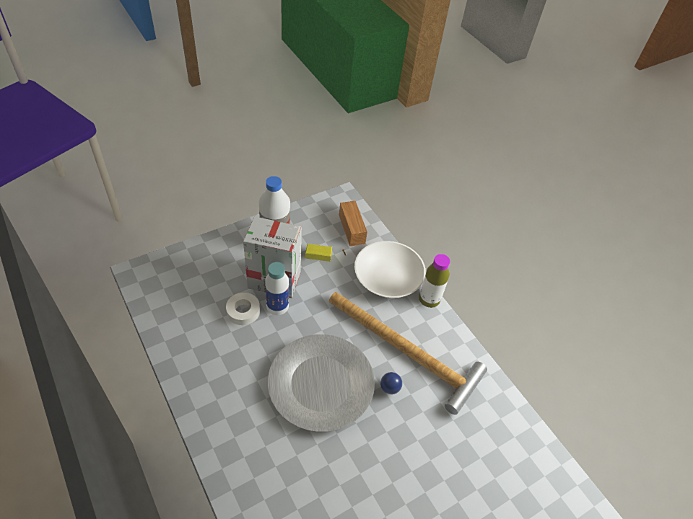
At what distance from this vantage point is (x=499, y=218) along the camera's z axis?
2.510m

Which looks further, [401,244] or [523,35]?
[523,35]

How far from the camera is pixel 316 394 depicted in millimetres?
1038

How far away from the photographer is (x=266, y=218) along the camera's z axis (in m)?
1.154

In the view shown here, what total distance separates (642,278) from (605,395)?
0.606m

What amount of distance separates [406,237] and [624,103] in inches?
64.05

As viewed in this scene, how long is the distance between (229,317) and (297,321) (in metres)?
0.129

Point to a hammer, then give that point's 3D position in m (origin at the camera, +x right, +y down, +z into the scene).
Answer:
[417,355], at (0.132, 0.178, 1.082)

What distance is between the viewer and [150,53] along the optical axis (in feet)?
10.108

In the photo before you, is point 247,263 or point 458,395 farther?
point 247,263

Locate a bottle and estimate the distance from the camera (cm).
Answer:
(434,281), 111.4 cm

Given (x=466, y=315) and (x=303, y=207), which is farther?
(x=466, y=315)

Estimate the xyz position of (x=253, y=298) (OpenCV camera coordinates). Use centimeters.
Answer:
(-18.3, 7.7, 113.9)

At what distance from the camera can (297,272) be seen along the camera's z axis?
1168 millimetres

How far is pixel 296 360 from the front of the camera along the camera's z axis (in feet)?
3.523

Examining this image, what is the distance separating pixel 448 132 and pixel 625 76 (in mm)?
1235

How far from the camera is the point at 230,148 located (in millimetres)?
2661

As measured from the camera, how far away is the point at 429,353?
43.82 inches

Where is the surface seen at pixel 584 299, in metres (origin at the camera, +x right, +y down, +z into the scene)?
(0.927, 0.156, 2.265)
